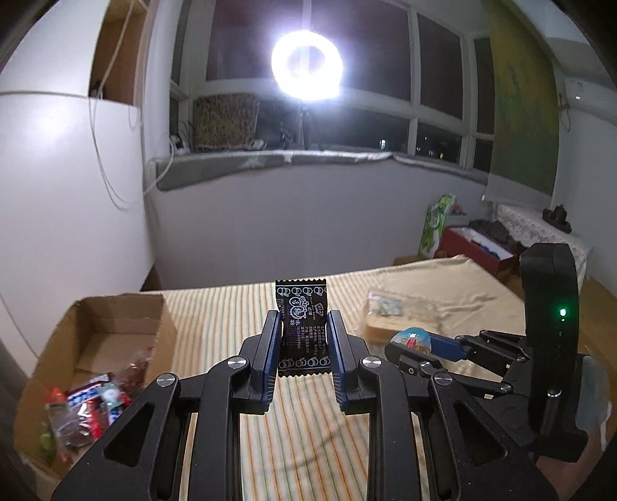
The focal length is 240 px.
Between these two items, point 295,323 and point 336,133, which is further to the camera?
point 336,133

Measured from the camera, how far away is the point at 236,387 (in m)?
0.066

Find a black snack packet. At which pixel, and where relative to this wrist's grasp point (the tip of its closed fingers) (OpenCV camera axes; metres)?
(303,324), offset (0.000, -0.003, -0.020)

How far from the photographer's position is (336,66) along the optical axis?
645 mm

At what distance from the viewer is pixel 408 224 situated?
36.99 inches

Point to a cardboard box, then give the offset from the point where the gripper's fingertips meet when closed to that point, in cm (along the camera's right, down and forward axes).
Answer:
(127, 308), offset (-23.2, 3.4, 11.4)

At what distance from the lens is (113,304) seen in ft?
0.779

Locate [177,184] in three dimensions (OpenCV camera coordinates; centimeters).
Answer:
(-39.5, -22.5, 64.2)

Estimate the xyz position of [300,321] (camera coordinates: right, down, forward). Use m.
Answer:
(-0.002, 0.031, 0.111)

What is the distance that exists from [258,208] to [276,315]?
68.3cm

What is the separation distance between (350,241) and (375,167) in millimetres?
296

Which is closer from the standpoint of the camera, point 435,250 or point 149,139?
point 149,139

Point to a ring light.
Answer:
[307,64]

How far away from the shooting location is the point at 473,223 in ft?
3.077

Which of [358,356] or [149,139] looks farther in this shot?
[149,139]

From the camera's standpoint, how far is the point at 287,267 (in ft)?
2.908

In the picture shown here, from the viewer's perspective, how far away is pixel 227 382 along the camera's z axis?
2.50 inches

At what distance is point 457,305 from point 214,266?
0.748 meters

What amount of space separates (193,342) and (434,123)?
208.5 cm

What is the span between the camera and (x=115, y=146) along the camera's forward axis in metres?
0.395
